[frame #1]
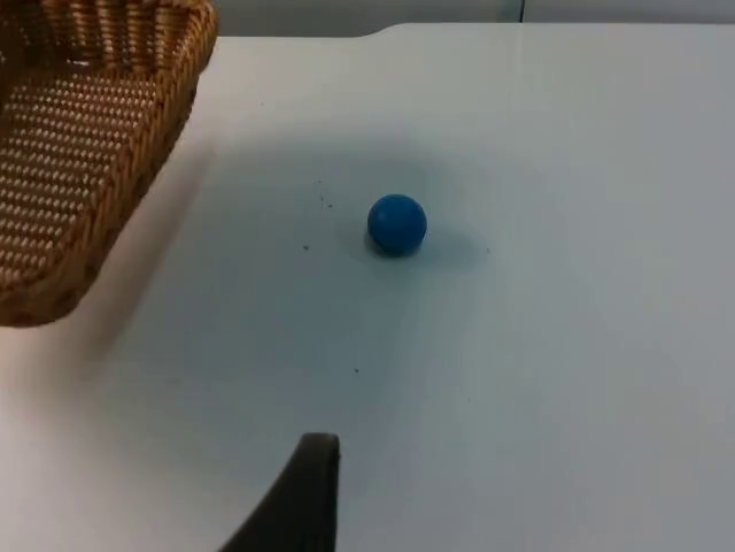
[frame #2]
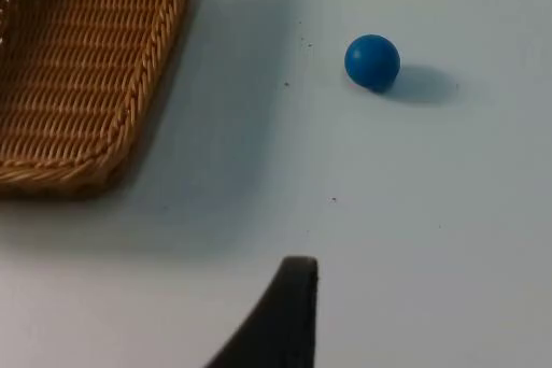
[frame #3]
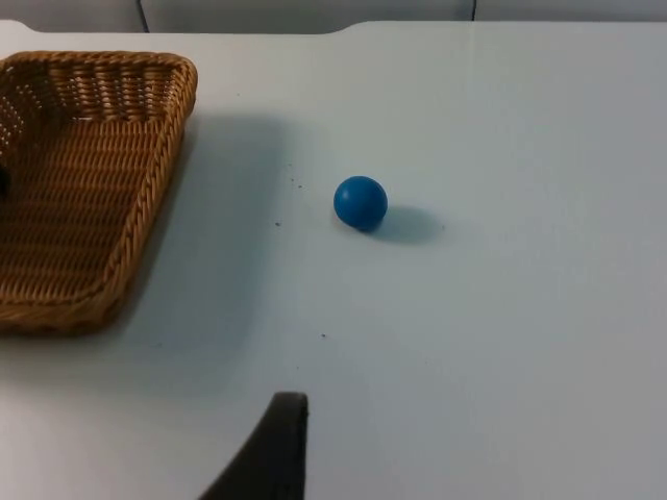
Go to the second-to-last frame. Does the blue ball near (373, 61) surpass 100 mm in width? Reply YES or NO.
NO
